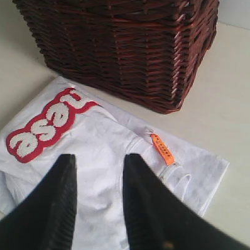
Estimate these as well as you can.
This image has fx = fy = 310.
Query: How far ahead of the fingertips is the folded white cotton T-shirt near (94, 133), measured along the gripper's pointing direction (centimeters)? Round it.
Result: 35 centimeters
